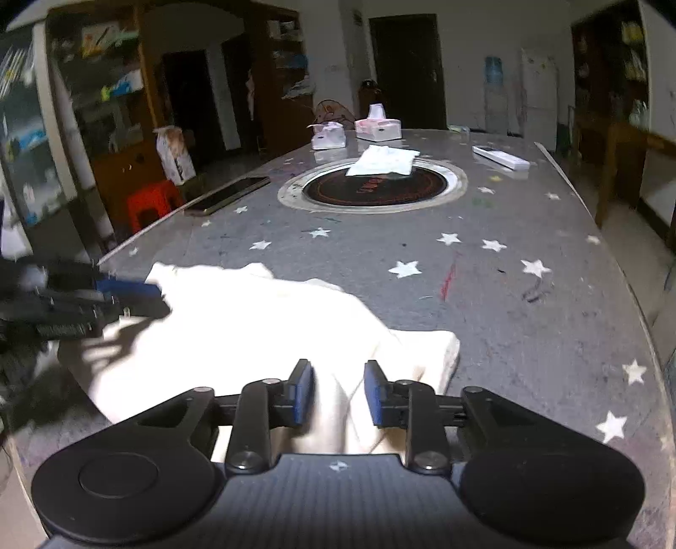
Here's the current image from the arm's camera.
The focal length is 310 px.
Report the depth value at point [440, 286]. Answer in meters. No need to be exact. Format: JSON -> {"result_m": 0.24}
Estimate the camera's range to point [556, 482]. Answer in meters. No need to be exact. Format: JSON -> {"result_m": 0.04}
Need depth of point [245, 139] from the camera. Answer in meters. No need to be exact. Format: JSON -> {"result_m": 4.27}
